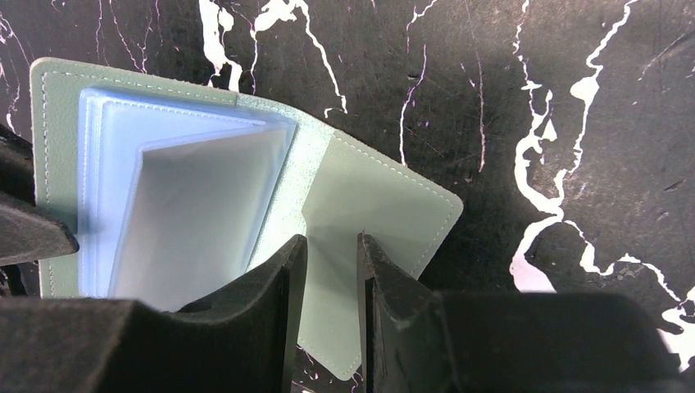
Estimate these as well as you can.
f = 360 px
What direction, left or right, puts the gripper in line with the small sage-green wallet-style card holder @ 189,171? left
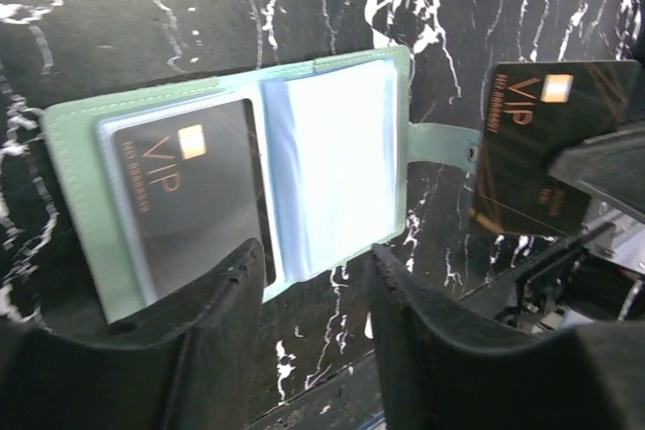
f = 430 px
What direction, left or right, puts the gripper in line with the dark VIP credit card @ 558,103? right
